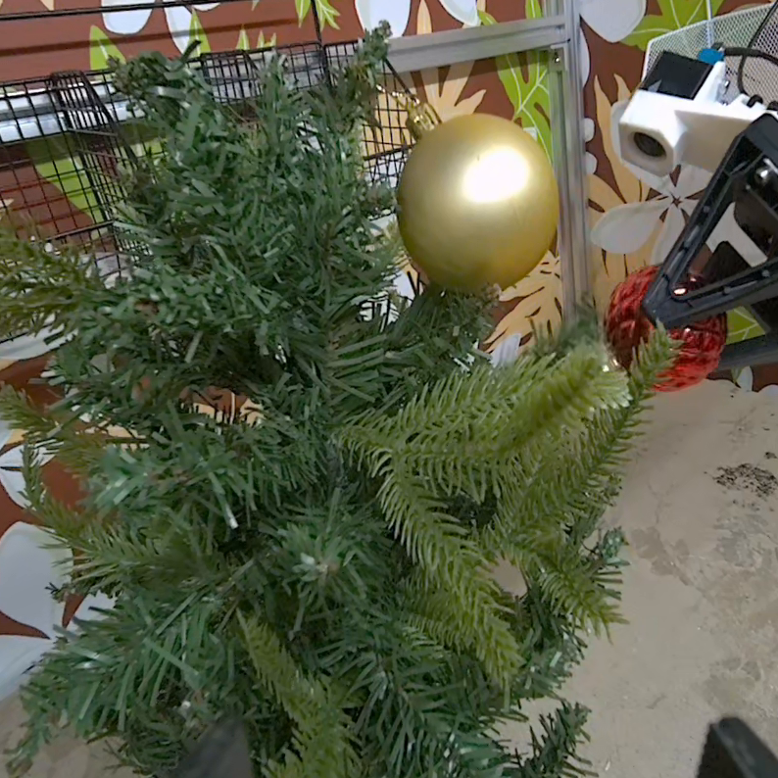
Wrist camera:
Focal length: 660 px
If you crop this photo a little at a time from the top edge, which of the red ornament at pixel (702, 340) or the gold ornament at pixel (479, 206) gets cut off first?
The gold ornament.
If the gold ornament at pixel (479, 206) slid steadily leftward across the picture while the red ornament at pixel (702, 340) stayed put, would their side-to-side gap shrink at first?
No.
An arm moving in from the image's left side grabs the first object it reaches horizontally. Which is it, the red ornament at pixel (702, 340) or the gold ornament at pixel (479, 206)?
The gold ornament.
